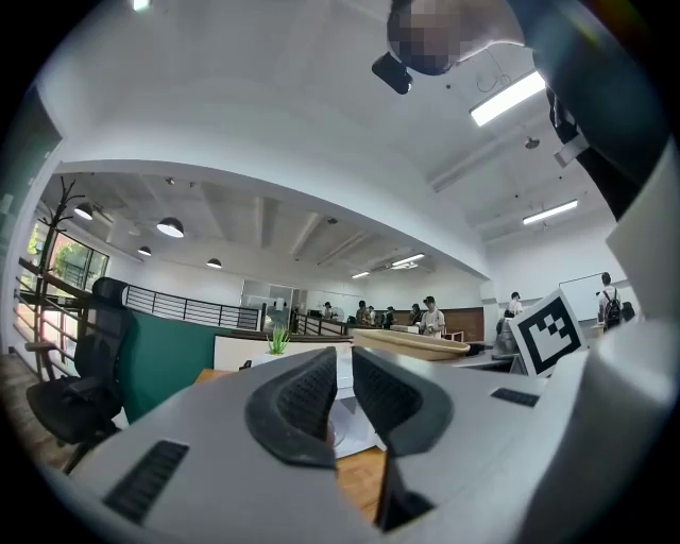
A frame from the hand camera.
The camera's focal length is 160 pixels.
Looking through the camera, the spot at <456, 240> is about two hundred fifty-six centimetres away.
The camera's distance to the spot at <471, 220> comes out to three hundred twelve centimetres.
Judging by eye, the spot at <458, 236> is two hundred sixty-six centimetres from the camera.
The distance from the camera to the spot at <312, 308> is five hundred twenty-seven centimetres.
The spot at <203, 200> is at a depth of three hundred eighteen centimetres.
